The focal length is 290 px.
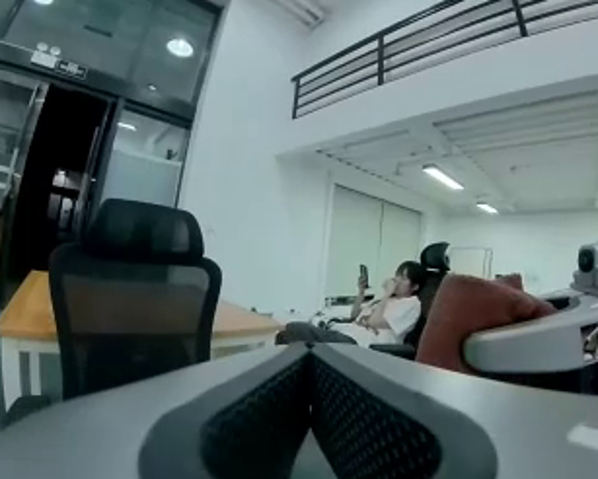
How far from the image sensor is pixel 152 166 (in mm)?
3215

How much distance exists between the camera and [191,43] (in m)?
3.373

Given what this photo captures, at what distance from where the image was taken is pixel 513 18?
68.60 inches

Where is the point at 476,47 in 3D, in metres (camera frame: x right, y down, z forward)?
(1.596, -1.692, 2.058)

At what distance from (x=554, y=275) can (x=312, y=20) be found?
6.184 m

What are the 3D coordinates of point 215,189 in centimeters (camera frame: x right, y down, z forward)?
(-99.9, -58.0, 340.2)

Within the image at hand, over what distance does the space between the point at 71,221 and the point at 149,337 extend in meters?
2.813

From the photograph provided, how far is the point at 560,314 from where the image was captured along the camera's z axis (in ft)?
0.511

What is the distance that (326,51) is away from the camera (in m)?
3.652

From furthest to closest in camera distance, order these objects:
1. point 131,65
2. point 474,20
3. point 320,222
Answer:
point 320,222, point 131,65, point 474,20

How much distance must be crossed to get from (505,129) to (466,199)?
115.84 inches

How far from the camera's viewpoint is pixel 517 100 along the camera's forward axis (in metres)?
1.790

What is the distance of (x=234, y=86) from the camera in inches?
135.81

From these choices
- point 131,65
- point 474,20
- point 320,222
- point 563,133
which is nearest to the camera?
point 474,20

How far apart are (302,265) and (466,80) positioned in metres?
3.073

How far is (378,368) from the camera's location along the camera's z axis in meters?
0.089

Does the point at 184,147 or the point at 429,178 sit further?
the point at 429,178

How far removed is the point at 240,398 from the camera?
2.92 inches

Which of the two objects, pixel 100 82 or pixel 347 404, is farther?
pixel 100 82

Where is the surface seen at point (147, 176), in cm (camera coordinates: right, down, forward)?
(-177.4, -70.8, 317.4)

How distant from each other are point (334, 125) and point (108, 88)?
8.519 ft

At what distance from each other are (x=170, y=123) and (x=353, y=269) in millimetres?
3592
